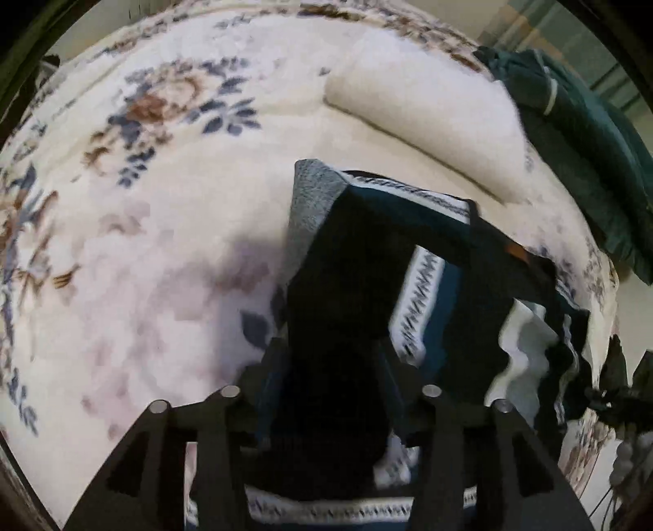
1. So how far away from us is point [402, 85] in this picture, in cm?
17.0 centimeters.
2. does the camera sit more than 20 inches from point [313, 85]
No.
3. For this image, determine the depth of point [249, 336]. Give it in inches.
5.8 inches.
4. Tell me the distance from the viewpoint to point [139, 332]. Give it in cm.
12.6 centimeters.
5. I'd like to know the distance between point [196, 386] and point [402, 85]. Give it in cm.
28.7 centimeters.
